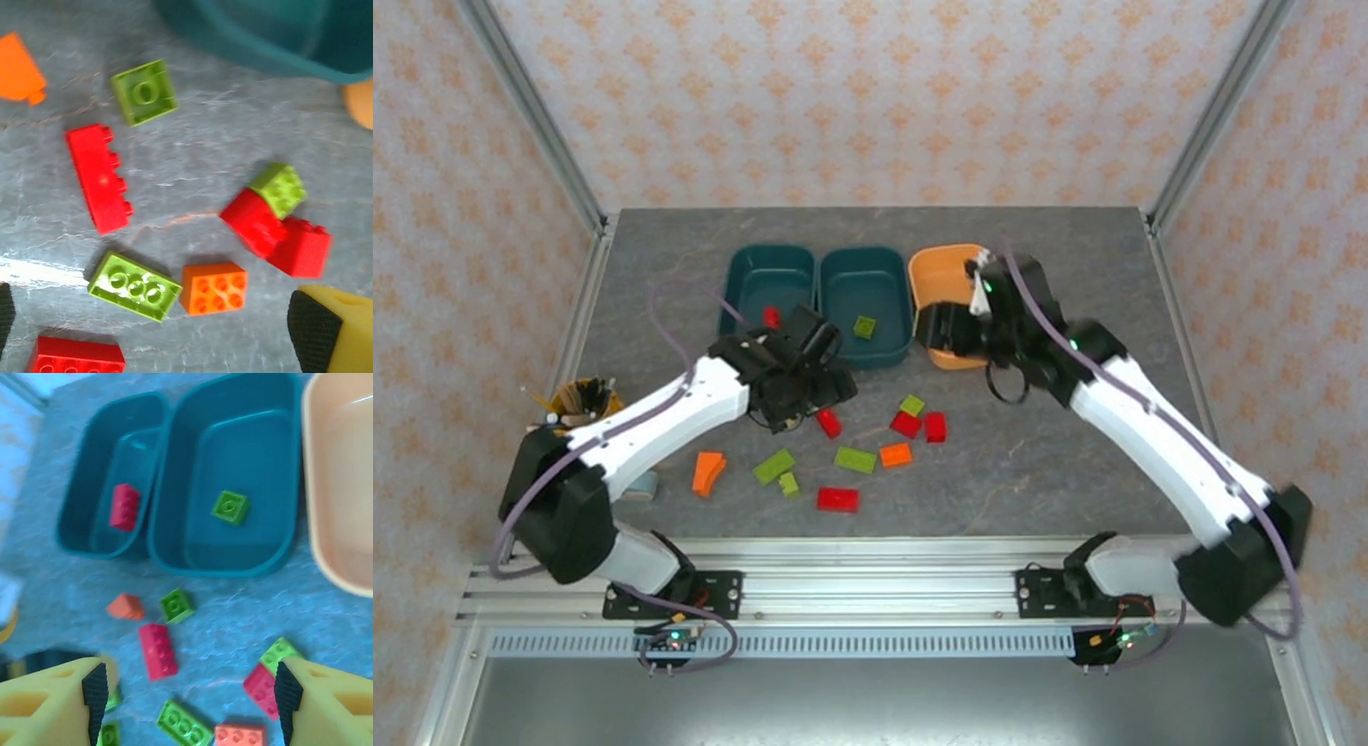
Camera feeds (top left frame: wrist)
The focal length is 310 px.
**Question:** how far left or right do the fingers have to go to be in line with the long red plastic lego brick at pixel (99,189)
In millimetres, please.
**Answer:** 30mm to the left

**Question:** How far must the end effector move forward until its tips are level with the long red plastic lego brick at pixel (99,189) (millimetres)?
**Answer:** 91mm

